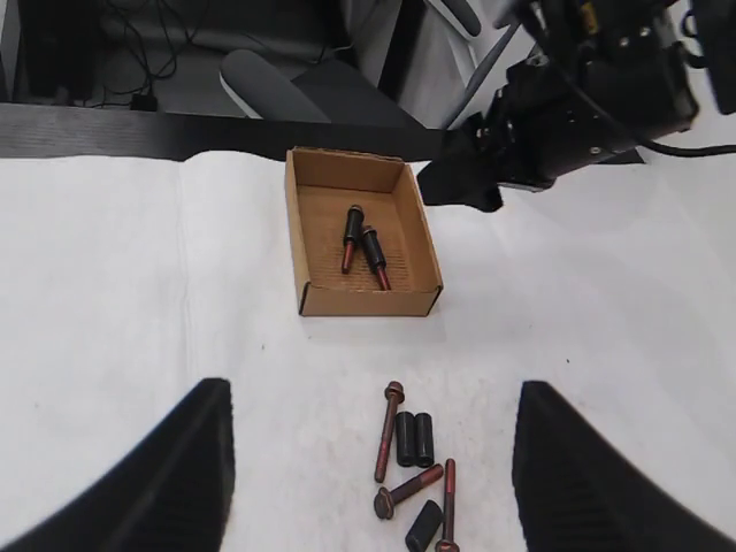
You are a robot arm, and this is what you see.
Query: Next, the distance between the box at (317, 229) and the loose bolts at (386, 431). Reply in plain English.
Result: I'd say 19.9 cm.
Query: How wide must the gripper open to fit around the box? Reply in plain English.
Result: About 12.9 cm, judging by the image.
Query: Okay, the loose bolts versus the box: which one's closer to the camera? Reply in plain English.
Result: The loose bolts sit closer.
